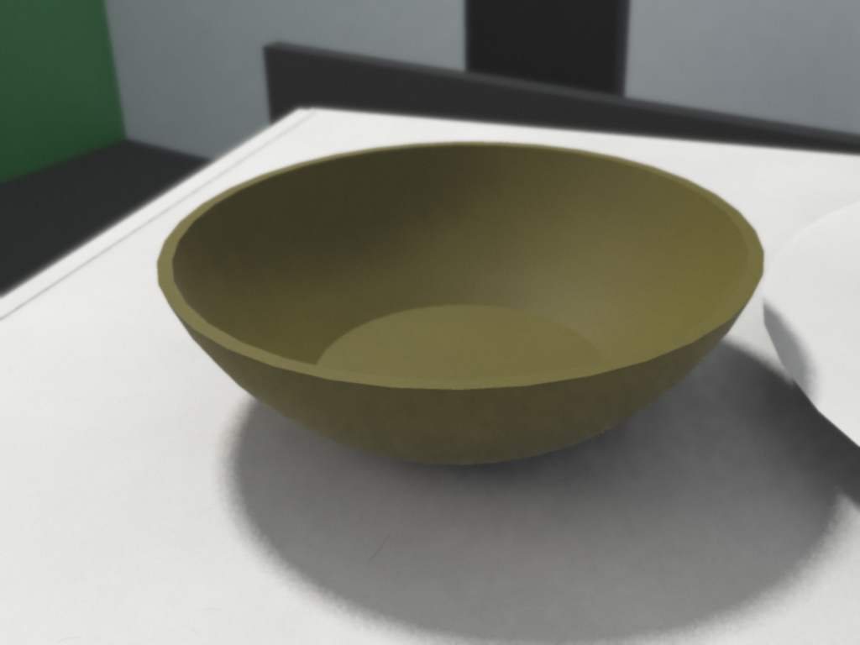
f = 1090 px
estimated depth of the bowl at (460, 293) (m):
0.266
camera range to the surface at (572, 52) (m):
1.742
range to the surface at (791, 393) (m):
0.233
farther of the surface at (228, 356) and the surface at (265, 437):
surface at (265, 437)
the surface at (308, 348) depth (from camera) (m):
0.244
the surface at (572, 52) / the bowl at (460, 293) distance (m):
1.550
lens-to-surface at (340, 433) distance (m):
0.190
